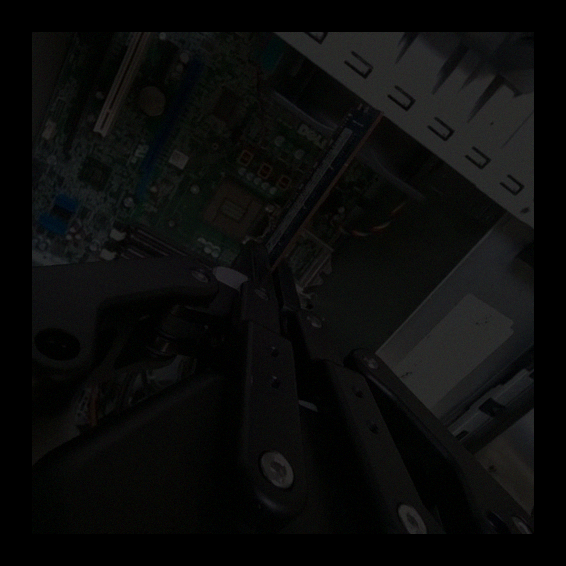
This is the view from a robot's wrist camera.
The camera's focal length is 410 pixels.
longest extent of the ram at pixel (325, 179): 58 mm
